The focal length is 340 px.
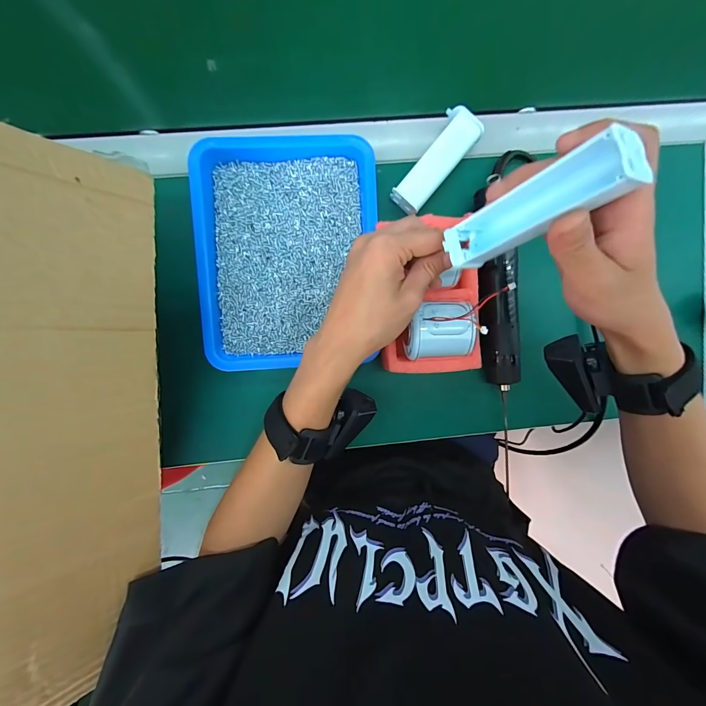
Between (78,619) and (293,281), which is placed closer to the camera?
(78,619)

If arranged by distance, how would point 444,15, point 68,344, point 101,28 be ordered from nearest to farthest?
point 68,344
point 101,28
point 444,15

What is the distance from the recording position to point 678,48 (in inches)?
47.80

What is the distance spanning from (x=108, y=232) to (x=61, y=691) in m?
0.314

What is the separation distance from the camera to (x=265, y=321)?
0.342m

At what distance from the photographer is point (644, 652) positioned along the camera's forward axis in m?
0.207

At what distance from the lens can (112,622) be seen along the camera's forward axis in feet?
0.821

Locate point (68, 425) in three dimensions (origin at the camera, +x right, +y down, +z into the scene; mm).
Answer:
(-193, 49, 231)

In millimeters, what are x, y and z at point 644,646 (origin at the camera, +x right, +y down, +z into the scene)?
(180, 182, 211)

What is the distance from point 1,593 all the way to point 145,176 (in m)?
0.283

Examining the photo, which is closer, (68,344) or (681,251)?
(68,344)

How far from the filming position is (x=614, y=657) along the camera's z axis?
20.9 centimetres

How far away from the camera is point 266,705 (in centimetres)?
18.5

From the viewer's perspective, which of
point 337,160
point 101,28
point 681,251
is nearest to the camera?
point 337,160

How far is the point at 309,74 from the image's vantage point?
85.8 centimetres

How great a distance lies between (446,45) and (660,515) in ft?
4.965

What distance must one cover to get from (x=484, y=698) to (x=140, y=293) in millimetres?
330

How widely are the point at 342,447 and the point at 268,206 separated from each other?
24.9 cm

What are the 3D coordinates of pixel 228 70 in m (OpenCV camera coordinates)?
(-0.274, -0.623, 0.749)

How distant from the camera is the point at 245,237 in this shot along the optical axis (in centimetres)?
33.9

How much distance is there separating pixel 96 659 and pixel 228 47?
0.997m

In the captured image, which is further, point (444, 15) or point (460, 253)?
point (444, 15)

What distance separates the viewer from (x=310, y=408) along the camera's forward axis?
0.257m
